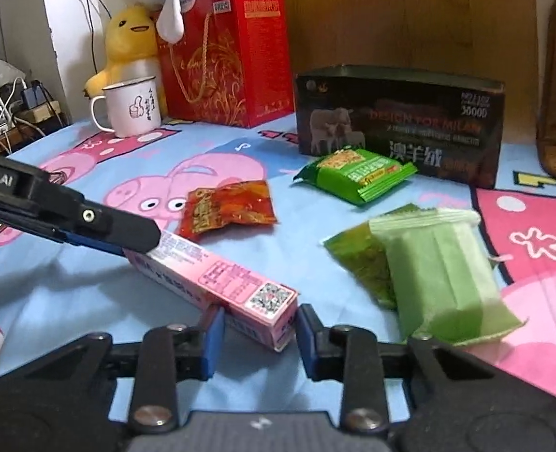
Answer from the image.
**Could you figure out which of pixel (234, 183) and pixel (243, 313) is farther away?**
Pixel (234, 183).

**What's the 3D distance pixel (518, 101) to pixel (234, 183)? Measure in millimeters.**
Just about 380 millimeters.

**How far away from the viewer does pixel (518, 101) sit? Measure in millimeters.**
Maybe 375 millimeters.

**What depth does the camera see pixel (277, 120) at? Measure in millimeters.**
It's roughly 498 millimeters from the lens.

**Check whether pixel (167, 204) lies at a greater depth than pixel (146, 299). Write 1 for yes and 0 for no.**
1

